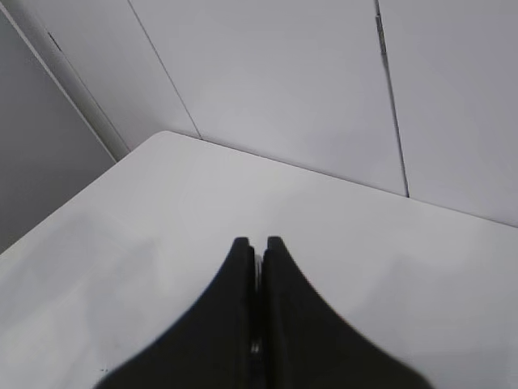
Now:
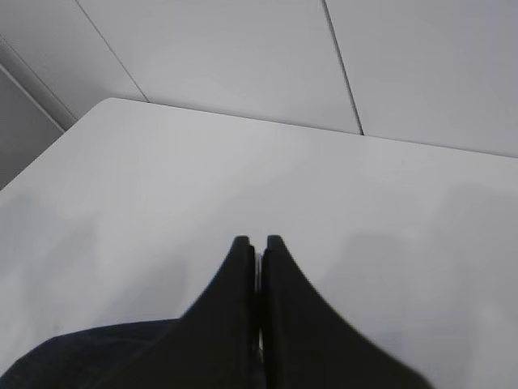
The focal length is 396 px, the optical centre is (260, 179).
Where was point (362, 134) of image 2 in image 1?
[407, 196]
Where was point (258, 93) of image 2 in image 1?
[311, 147]
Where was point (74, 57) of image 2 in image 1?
[138, 94]
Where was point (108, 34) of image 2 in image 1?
[178, 80]
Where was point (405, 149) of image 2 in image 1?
[447, 214]
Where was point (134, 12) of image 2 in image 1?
[208, 67]
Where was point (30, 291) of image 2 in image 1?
[89, 307]
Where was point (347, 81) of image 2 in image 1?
[399, 149]
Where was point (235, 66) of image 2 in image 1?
[293, 122]
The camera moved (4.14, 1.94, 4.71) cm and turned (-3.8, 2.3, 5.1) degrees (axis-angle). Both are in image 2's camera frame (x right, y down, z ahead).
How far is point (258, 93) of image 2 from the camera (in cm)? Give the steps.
Same point in image 1: (311, 147)
Lens distortion: small
Without the rotation = (311, 147) rotated by (3.8, -2.3, -5.1) degrees = (291, 117)
Parallax in x = 291 - 258 = 33 px
Pixels from centre = 291 - 260 = 31 px
Depth = (focal length * move right - pixels from centre * move ahead) / parallax = (396 * 4.14 - 31 * 4.71) / 33 = (1639.44 - 146.01) / 33 = 1493.43 / 33 = 45.3 cm
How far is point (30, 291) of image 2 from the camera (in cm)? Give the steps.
Same point in image 1: (89, 307)
Lens distortion: small
Without the rotation = (89, 307) rotated by (3.8, -2.3, -5.1) degrees = (85, 296)
Parallax in x = 85 - 30 = 55 px
Pixels from centre = 85 - 260 = -175 px
Depth = (focal length * move right - pixels from centre * move ahead) / parallax = (396 * 4.14 - (-175) * 4.71) / 55 = (1639.44 - (-824.25)) / 55 = 2463.69 / 55 = 44.8 cm
